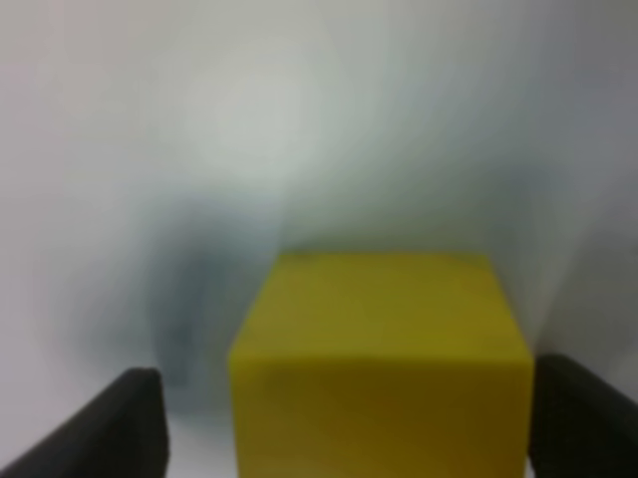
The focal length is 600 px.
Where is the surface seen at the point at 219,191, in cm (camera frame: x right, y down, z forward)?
(-1.9, -1.0, 11.5)

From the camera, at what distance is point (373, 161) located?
0.360ft

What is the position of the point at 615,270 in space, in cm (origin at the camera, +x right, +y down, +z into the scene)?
(5.5, 0.5, 11.1)

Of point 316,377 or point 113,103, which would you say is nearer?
point 316,377

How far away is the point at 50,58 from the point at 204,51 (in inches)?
1.17

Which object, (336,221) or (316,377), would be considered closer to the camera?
(316,377)

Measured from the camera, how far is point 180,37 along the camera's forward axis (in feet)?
0.353

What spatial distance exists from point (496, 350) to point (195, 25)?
0.074 meters

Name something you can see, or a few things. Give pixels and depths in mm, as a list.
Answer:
- yellow cube [379,359]: 86 mm

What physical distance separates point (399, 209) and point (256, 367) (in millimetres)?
42

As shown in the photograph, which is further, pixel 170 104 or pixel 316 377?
pixel 170 104

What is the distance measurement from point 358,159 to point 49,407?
0.090 meters

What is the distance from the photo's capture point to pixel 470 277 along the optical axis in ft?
0.350

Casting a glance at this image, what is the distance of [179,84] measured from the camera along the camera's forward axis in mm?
110

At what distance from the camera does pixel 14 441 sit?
141mm

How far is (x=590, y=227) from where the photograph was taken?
10.9 centimetres

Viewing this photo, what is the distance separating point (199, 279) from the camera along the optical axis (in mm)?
121

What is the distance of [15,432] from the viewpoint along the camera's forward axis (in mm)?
140
